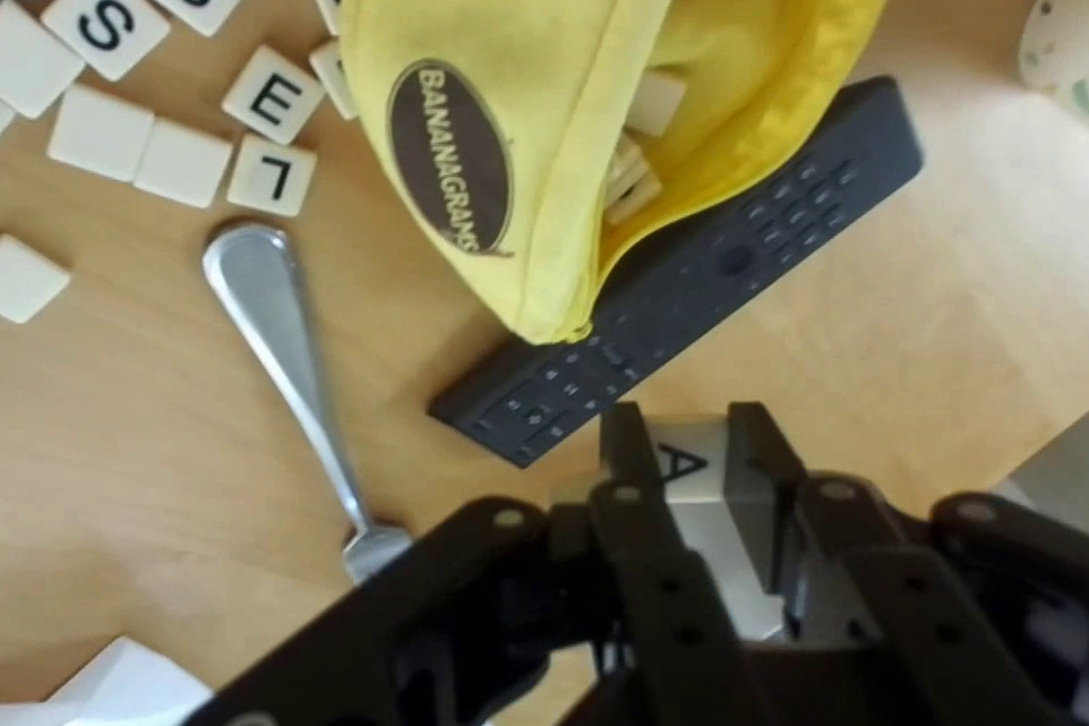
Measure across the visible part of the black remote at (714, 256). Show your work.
Real size ≈ 16.9 cm
Endpoints: (473, 438), (905, 113)
Apparent size = sqrt((905 - 473)^2 + (438 - 113)^2) = 541 px
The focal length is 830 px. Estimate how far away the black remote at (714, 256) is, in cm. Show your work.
Distance = focal length * real size / apparent size = 830 * 16.9 / 541 = 25.9 cm
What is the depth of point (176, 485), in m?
0.270
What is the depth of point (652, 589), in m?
0.096
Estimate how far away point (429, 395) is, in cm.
28.5
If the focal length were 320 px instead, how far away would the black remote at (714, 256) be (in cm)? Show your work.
Distance = focal length * real size / apparent size = 320 * 16.9 / 541 = 10.0 cm
